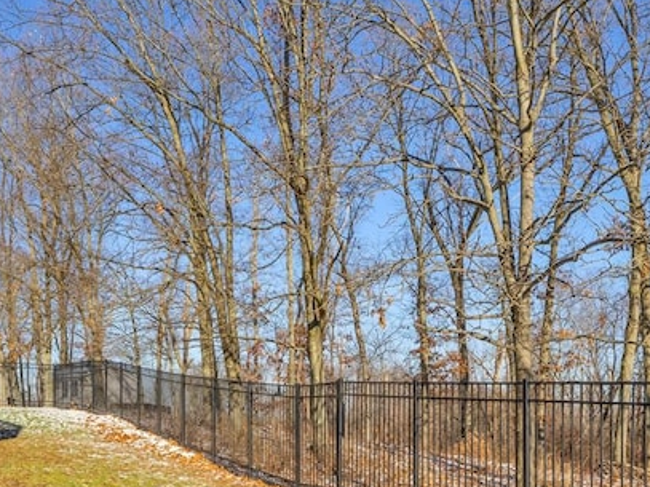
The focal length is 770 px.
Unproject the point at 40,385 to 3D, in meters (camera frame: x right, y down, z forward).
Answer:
(-10.28, 5.15, 27.76)

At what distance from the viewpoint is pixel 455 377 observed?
70.7ft

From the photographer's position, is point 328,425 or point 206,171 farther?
point 206,171

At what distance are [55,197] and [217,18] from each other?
12200 mm

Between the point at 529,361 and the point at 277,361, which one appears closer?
the point at 529,361

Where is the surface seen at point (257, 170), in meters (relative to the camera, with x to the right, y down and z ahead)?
(-1.31, -1.43, 15.04)

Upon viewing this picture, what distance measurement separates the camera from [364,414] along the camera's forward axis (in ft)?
34.8

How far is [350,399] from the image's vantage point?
10.9 m

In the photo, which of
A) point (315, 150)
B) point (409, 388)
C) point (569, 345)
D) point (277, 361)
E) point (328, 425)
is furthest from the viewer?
point (277, 361)

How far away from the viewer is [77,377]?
906 inches

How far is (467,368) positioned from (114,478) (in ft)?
37.4

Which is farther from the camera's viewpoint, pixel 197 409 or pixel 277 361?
pixel 277 361

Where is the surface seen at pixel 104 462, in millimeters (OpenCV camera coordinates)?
(-3845, 3819, 13351)

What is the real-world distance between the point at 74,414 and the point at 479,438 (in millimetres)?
13079

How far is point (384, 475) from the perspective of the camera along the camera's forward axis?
1052 centimetres

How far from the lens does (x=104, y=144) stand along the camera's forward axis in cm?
1917

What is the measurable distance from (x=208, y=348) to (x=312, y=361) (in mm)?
6780

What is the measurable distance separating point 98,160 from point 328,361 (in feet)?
40.8

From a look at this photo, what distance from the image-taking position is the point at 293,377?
22742 mm

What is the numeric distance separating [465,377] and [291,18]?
35.7 ft

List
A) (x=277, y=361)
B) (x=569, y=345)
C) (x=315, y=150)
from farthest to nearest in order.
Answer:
(x=277, y=361), (x=569, y=345), (x=315, y=150)

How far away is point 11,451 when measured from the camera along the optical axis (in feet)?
43.7

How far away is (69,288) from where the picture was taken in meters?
26.0
